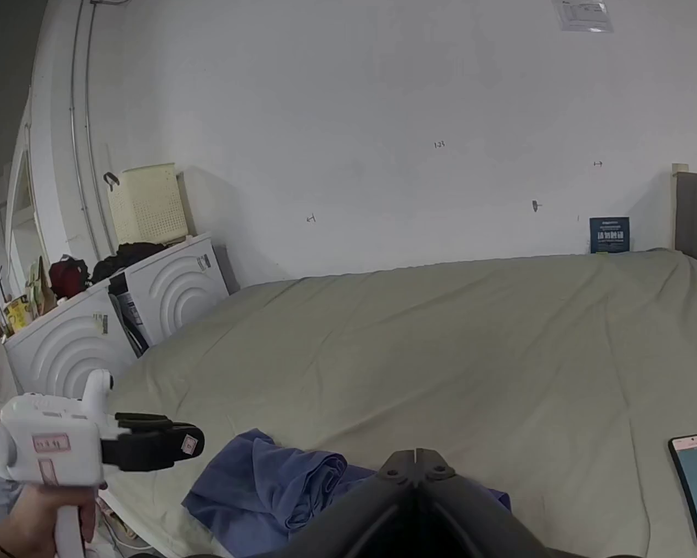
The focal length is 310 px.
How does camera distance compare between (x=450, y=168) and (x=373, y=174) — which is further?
(x=373, y=174)

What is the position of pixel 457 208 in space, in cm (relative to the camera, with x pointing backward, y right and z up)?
(-116.7, 41.9, 29.1)

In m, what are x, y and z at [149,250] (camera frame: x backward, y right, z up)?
(-1.404, -1.016, 0.170)

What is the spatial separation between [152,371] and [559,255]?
1.467m

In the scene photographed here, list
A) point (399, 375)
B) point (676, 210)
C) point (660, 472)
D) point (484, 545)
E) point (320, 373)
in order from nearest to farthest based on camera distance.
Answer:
point (484, 545) < point (660, 472) < point (399, 375) < point (320, 373) < point (676, 210)

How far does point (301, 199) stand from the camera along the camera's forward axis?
4.797ft

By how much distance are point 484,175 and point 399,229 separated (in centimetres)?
41.5

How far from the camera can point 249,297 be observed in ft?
4.586

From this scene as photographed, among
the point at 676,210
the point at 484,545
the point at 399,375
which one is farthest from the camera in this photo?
the point at 676,210

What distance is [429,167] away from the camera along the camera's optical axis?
3.814 ft

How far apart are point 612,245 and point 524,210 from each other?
39.7 centimetres

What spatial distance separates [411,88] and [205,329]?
47.70 inches

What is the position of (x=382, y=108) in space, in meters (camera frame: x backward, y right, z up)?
(-1.163, 0.107, 0.701)

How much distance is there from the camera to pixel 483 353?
52.5cm

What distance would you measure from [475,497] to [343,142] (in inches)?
54.45

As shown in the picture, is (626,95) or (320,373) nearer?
(320,373)

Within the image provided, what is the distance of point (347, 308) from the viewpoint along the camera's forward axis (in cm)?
93.1

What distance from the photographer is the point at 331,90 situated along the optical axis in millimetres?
1225

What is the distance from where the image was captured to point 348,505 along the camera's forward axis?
6.8cm

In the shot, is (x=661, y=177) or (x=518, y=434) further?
(x=661, y=177)

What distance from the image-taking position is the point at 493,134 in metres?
1.011

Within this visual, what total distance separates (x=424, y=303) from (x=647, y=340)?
0.553 m

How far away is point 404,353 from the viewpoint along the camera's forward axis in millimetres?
604
